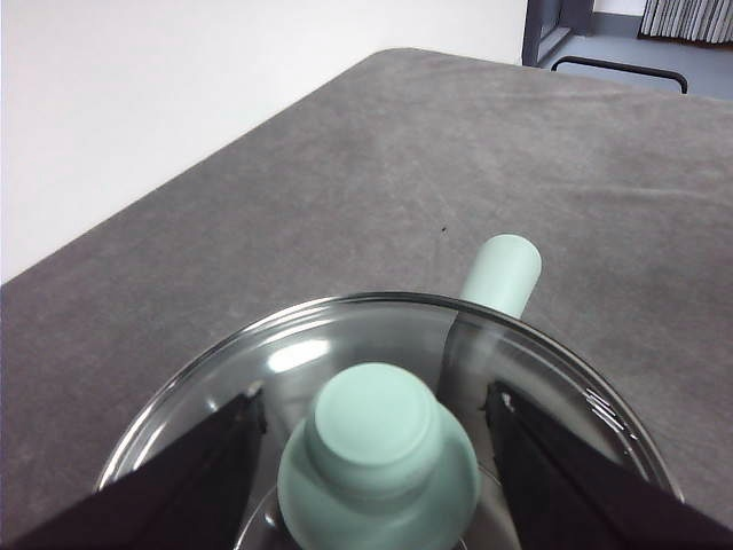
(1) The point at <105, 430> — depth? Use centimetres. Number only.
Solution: 32.8
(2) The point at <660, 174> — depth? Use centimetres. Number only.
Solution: 50.0
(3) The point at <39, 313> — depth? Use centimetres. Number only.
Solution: 40.9
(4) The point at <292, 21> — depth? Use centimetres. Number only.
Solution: 61.1
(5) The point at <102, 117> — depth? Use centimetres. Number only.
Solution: 46.1
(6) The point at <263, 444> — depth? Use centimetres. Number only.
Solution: 18.8
